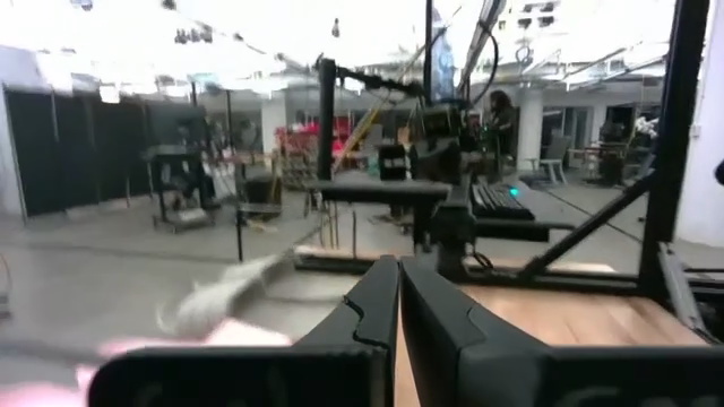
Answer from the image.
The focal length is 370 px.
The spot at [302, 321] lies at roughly 0.51 meters from the camera.
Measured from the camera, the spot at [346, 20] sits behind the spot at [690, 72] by 4.42 meters.
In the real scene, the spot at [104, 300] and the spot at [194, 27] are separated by 3.96 meters, point to point.
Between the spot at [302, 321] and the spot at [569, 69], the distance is 5.40 meters.
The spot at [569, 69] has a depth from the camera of 4.73 meters.
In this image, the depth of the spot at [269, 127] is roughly 5.36 meters.
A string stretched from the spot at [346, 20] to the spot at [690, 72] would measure 5.06 meters.
